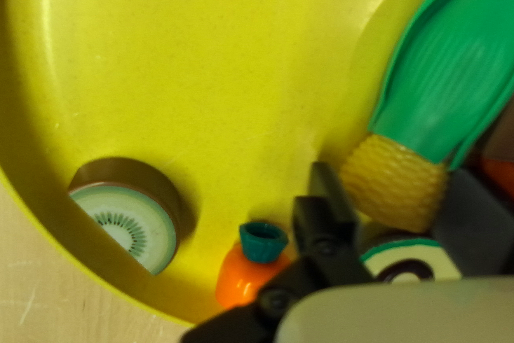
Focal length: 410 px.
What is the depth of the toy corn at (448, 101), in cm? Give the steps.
True span ≈ 3.7 cm
Endpoints: (387, 70), (490, 122)
Span in pixels = √((490 − 387)² + (122 − 70)²) = 115 px
Distance from the camera = focal length × true span / span in pixels = 410 × 3.7 / 115 = 13.2 cm
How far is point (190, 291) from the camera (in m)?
0.194
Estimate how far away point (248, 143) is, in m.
0.166
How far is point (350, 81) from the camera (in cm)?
15.5
